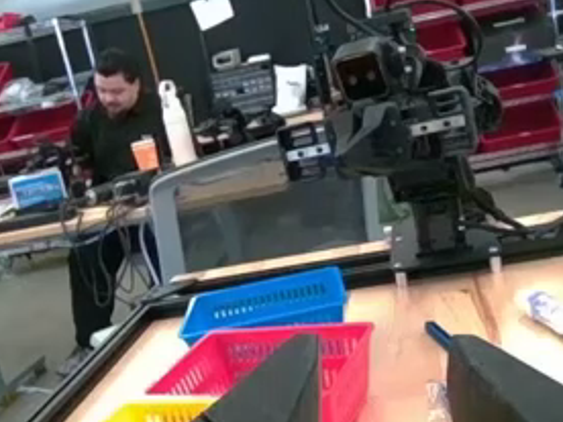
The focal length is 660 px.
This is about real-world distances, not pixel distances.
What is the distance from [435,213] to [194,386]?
0.349m

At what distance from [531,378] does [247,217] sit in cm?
115.5

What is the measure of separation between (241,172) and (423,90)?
0.587m

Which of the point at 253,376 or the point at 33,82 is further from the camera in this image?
the point at 33,82

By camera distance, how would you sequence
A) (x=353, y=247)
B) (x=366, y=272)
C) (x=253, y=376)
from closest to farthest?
(x=253, y=376) → (x=366, y=272) → (x=353, y=247)

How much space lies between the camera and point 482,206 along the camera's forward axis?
74.9 centimetres

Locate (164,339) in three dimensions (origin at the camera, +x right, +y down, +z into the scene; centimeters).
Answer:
(-13.0, 14.5, 74.4)

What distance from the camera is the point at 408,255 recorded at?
767 mm

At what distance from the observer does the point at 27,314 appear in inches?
152.31

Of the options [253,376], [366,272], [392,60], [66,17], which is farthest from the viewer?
[66,17]

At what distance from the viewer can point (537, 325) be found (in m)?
0.564

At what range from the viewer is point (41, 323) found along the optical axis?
363.8cm

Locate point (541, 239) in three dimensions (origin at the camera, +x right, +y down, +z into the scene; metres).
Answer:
(0.295, 0.033, 0.729)

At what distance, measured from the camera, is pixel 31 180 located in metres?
2.445

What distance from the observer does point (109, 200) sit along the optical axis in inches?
93.54

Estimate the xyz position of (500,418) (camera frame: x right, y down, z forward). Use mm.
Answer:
(27, 26, 79)

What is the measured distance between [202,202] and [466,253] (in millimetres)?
538

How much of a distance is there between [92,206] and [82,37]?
2.856 meters

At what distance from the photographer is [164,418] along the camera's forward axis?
0.460 metres

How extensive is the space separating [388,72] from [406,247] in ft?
0.859

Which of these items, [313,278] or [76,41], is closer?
[313,278]

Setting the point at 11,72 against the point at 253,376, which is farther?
the point at 11,72

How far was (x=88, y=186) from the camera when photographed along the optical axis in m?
2.578
